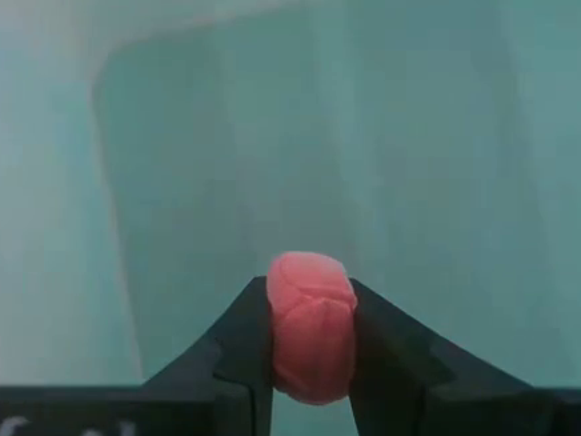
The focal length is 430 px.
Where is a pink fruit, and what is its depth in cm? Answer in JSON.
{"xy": [311, 326], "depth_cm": 8.6}
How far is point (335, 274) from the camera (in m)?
0.10
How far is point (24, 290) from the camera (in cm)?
15.5
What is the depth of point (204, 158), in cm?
14.9
